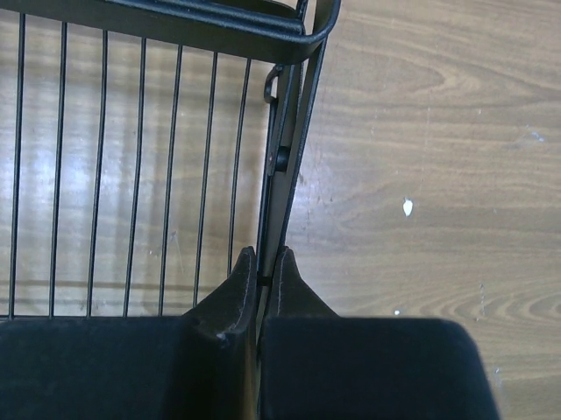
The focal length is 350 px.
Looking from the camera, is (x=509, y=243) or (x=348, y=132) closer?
(x=348, y=132)

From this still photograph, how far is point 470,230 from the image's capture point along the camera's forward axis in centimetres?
24.7

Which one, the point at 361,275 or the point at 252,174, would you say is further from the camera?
the point at 361,275

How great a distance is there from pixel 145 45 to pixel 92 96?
1.63 inches

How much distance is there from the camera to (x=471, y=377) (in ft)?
0.10

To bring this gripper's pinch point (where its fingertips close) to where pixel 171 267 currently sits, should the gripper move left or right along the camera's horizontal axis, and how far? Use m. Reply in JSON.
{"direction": "left", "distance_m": 0.061}

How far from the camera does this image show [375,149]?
22.6 centimetres

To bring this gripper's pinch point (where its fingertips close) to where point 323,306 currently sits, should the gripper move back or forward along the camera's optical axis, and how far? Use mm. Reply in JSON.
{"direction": "back", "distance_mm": 64}

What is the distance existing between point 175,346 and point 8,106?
8.22 inches

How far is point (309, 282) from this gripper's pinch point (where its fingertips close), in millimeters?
85

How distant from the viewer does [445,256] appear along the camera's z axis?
245mm

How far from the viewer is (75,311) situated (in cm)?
19.8

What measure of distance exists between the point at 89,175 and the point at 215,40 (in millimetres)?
136

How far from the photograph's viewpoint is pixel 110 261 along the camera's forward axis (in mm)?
200

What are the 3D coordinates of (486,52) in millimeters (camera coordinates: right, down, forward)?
(141, -110, 235)

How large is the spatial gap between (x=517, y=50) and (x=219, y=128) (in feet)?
0.71

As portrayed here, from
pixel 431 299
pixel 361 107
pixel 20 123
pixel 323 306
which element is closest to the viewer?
pixel 323 306

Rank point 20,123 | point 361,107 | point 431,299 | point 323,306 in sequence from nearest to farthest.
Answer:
point 323,306 < point 20,123 < point 361,107 < point 431,299

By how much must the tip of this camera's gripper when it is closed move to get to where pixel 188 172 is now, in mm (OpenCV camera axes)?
(-49, -43, 54)

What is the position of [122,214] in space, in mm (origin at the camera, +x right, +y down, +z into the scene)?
(-93, 2, 198)

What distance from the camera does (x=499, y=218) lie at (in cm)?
25.1

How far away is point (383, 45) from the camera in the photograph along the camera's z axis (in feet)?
0.72

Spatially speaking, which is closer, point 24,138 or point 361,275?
point 24,138

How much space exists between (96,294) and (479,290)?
0.857 feet

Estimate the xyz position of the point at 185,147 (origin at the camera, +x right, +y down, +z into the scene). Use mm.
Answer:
(-57, -38, 201)

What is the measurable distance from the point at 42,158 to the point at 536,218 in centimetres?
33.3

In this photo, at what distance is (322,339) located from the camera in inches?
1.27
